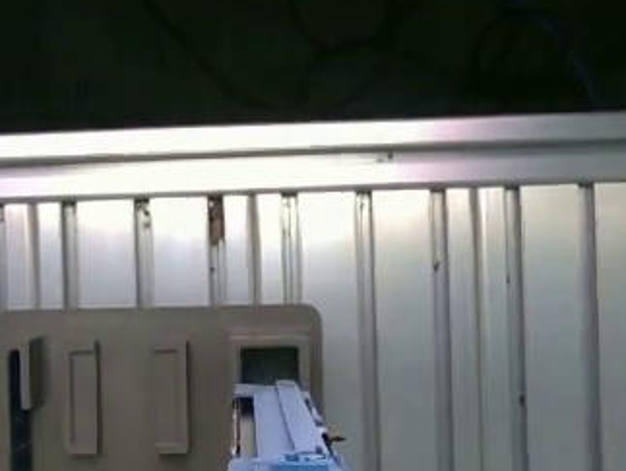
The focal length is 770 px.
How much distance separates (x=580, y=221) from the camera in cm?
42.3

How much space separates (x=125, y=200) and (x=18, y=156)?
0.203 feet

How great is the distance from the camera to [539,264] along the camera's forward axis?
1.380 feet

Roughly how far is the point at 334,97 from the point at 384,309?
2.922ft

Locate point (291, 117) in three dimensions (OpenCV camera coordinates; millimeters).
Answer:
(-36, -190, 1262)

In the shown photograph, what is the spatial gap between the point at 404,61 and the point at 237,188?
91.7 cm

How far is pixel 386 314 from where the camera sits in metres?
0.414

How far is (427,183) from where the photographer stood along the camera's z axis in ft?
1.372

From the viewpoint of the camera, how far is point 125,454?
391 millimetres

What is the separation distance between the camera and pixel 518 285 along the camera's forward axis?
422 millimetres

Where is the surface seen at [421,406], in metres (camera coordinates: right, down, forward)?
(0.057, 0.091, 0.413)

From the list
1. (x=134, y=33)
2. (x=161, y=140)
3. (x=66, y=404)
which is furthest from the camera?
(x=134, y=33)

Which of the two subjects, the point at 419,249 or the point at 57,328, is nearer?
the point at 57,328

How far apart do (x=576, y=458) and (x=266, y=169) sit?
226 mm

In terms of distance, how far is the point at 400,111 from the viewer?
4.176ft

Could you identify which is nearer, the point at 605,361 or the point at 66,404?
the point at 66,404

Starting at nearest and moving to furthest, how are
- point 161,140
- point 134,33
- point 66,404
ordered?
1. point 66,404
2. point 161,140
3. point 134,33

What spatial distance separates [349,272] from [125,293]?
12.1cm

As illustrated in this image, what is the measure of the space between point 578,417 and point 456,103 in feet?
3.011

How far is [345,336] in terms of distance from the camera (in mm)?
412

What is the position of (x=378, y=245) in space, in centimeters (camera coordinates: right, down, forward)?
(3.4, 0.6, 41.6)

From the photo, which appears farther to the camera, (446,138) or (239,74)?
(239,74)

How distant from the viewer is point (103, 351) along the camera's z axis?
0.393 metres
